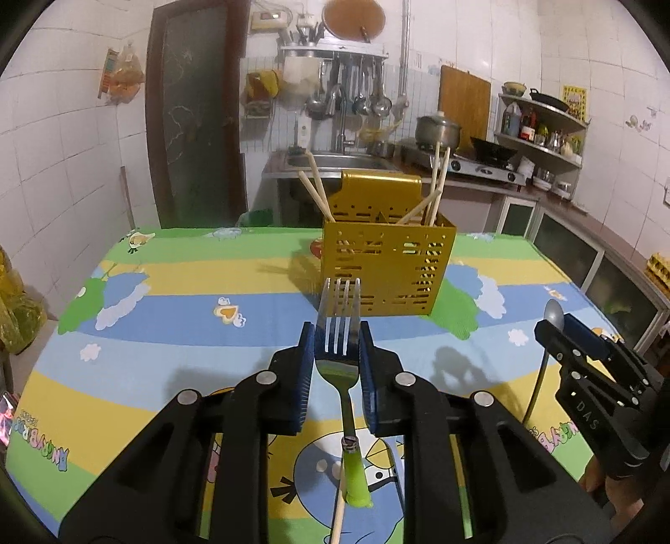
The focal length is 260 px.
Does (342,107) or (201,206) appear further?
(201,206)

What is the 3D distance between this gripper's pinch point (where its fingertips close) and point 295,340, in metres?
0.174

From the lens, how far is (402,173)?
41.26 inches

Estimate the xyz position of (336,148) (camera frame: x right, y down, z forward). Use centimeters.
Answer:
(0.7, -67.8, 138.6)

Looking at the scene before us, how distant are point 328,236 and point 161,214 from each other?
5.588ft

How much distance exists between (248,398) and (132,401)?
25.1 cm

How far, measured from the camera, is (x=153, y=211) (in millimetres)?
1420

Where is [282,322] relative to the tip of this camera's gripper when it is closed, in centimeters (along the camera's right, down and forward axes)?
(-6.6, 3.5, 18.1)

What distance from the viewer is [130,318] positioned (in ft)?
0.916

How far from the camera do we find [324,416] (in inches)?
8.37

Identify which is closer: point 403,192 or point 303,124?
point 403,192

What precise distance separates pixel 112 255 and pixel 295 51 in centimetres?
129.2

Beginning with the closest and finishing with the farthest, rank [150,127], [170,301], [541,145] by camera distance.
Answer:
[170,301]
[150,127]
[541,145]

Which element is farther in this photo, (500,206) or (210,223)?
(210,223)

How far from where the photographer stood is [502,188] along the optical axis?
3.632 feet

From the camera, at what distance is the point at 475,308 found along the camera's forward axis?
350mm

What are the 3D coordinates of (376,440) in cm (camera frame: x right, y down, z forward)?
(3.7, 15.7, 19.3)

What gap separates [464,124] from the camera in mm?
1402

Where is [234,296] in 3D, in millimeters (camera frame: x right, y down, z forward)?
(-141, 41, 344)

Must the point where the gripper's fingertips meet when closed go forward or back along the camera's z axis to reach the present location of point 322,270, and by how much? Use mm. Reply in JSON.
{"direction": "forward", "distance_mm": 164}

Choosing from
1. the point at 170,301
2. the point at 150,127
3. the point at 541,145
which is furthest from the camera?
the point at 541,145

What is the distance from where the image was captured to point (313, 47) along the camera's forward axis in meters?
0.994

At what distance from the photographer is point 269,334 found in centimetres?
29.3

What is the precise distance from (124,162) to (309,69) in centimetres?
130.4

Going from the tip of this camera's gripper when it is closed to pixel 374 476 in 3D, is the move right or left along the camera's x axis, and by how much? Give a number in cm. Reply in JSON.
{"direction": "right", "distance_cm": 3.3}

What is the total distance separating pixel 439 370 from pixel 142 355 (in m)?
0.352

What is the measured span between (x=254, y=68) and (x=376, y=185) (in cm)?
135.2
